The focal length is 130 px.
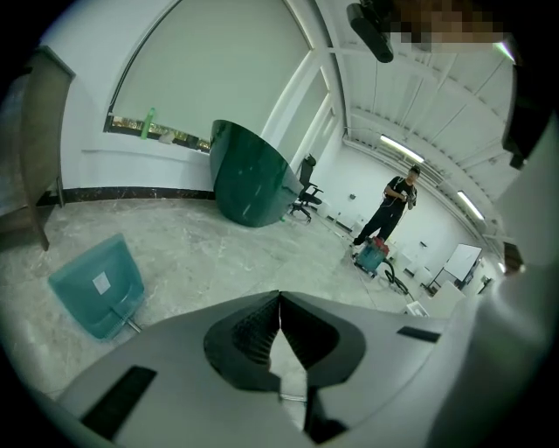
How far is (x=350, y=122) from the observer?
2824 mm

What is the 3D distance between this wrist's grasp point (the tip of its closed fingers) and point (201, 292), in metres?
0.532

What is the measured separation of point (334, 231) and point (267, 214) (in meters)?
2.220

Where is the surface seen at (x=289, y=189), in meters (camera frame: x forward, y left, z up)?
(1.194, -0.105, 0.349)

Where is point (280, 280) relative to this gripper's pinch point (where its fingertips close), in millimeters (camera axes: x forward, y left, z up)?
(651, -8, -266)

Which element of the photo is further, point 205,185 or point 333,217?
point 333,217

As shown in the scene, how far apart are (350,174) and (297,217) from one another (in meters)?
2.993

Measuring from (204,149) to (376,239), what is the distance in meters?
2.297

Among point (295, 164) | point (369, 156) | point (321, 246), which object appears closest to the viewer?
point (321, 246)

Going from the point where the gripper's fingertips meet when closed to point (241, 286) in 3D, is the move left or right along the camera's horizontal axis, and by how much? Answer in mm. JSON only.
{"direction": "left", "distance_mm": 186}

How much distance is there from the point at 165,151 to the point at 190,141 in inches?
14.71

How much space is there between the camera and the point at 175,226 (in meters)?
0.733

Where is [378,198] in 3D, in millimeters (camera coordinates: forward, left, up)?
(3616, -3233, 935)

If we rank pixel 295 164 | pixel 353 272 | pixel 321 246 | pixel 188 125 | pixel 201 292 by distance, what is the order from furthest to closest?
pixel 295 164
pixel 321 246
pixel 353 272
pixel 188 125
pixel 201 292

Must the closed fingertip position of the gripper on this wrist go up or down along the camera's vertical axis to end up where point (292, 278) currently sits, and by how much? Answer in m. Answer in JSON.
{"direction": "down", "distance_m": 0.279}

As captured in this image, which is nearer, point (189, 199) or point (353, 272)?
point (189, 199)

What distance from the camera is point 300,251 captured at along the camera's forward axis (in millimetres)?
1218

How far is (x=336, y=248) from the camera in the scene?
6.006 feet

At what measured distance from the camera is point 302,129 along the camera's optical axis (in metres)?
2.083

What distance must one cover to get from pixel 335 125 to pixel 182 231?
3.892m

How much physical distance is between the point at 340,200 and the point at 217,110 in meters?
4.226

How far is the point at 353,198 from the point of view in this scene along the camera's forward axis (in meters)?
4.007

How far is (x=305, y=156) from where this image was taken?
2.418 meters

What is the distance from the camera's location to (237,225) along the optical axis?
1.123 m

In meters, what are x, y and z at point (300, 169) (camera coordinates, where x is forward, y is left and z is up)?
(2.445, -0.428, 1.132)

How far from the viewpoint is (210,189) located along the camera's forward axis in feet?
4.175

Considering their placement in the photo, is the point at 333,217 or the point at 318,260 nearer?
the point at 318,260
